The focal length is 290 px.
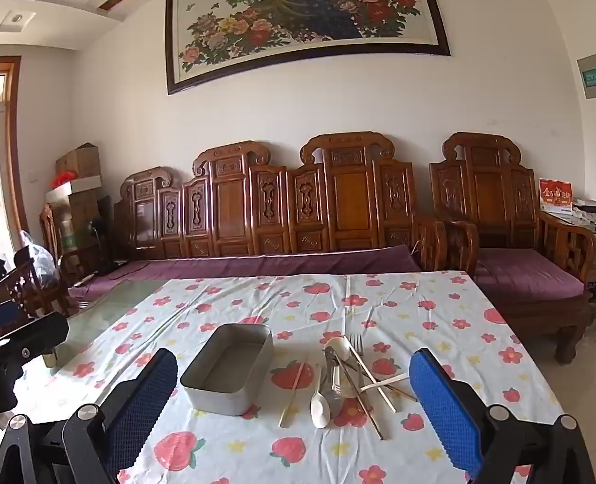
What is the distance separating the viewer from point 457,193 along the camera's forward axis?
138.2 cm

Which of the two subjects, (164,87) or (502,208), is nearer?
(502,208)

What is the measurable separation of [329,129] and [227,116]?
0.630 metres

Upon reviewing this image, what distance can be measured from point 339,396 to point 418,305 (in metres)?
0.373

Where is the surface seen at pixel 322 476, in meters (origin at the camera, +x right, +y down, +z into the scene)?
(0.033, 0.294, 0.273)

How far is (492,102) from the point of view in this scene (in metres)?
1.256

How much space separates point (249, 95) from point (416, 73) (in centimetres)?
98.6

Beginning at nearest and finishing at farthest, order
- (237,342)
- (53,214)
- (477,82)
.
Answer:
1. (237,342)
2. (477,82)
3. (53,214)

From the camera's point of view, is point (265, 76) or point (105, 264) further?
point (105, 264)

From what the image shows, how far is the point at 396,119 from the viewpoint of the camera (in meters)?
1.439

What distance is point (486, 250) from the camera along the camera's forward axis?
1.248 meters

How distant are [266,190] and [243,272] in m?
0.517

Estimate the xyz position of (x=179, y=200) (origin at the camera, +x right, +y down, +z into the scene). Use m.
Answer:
(-0.777, -0.289, 1.768)

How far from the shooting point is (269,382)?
0.468 meters

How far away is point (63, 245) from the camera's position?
1.619 metres

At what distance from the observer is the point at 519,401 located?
310 millimetres

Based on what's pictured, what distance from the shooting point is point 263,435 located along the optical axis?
0.350 m
